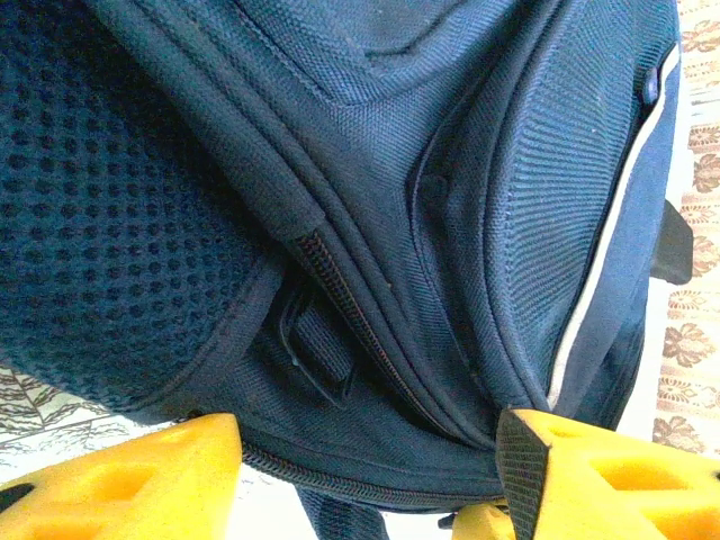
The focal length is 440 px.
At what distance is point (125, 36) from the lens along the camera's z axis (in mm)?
64

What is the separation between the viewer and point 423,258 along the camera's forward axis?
112 mm

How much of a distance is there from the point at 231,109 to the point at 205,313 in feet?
0.120

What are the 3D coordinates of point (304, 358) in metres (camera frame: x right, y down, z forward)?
(-0.014, 0.021, 0.103)

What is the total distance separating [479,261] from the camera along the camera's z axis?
10.8cm

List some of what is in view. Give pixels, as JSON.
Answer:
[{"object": "mesh panel", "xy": [100, 225]}]

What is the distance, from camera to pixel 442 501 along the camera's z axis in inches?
5.61

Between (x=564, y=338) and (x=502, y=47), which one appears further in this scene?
(x=564, y=338)

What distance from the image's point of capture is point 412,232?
110 mm

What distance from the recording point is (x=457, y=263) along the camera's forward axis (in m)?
0.111

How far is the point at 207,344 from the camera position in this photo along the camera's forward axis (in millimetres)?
81

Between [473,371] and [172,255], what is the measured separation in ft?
0.289

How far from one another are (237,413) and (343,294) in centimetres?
3.4

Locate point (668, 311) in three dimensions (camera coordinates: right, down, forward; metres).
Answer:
(0.458, 0.061, 0.652)

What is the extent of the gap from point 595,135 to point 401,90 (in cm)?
10.0

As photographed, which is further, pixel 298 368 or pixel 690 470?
pixel 298 368

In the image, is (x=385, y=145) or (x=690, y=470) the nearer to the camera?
(x=690, y=470)

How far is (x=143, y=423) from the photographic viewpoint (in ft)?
0.273
